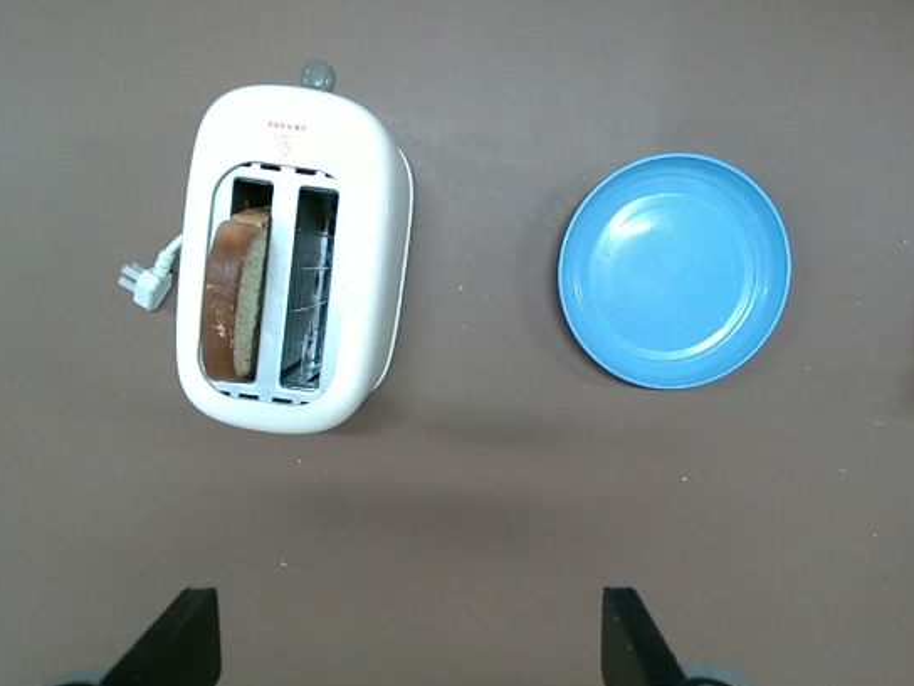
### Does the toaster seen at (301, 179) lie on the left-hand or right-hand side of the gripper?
Pretty sure it's left.

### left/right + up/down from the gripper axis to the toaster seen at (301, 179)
The gripper should go 8.4 cm left and 14.9 cm up.

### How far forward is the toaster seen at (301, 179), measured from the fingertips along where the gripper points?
Roughly 25.1 cm.

